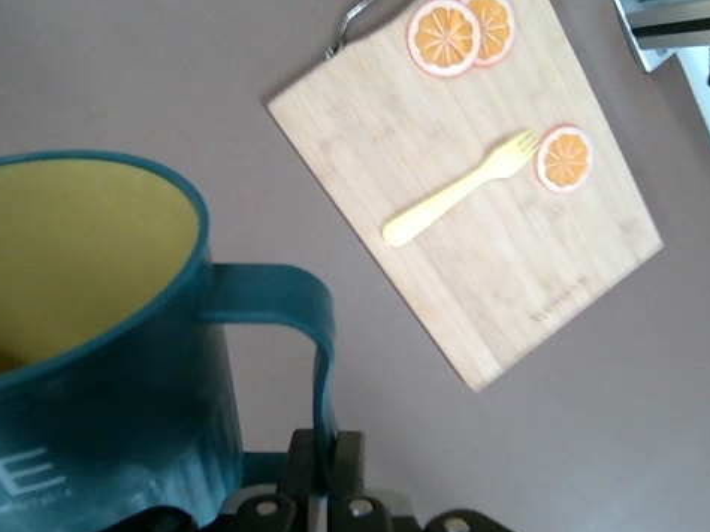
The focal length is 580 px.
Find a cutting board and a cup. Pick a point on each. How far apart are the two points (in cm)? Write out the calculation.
Cutting board: pixel (519, 257), depth ~ 53.3 cm
Cup: pixel (57, 402), depth ~ 10.5 cm
Gap across the image ~ 20.2 cm
Depth gap = 53.3 - 10.5 = 42.8 cm
Total distance = sqrt(gap across the image**2 + depth gap**2) = sqrt(20.2**2 + 42.8**2) = 47.3 cm
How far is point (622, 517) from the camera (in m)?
0.70
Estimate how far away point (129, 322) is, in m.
0.11
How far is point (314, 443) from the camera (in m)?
0.15
